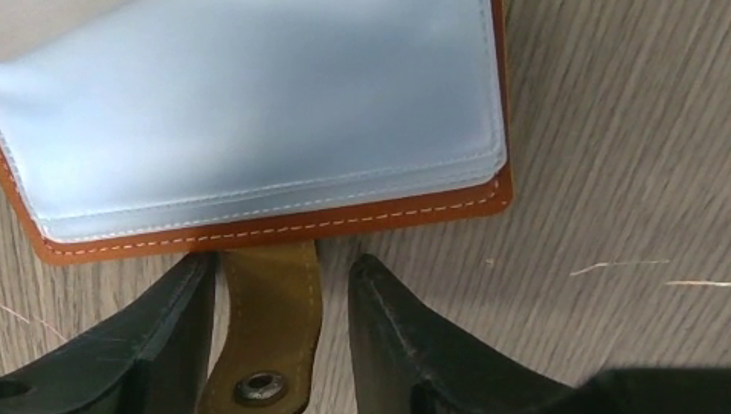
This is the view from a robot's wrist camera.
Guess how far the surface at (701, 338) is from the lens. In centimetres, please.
16.6cm
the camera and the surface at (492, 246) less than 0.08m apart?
no
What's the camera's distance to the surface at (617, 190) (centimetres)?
14.1cm
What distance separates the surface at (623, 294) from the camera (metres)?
0.157m
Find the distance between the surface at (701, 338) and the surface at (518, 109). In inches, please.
3.1in
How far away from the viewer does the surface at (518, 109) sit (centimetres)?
12.9cm
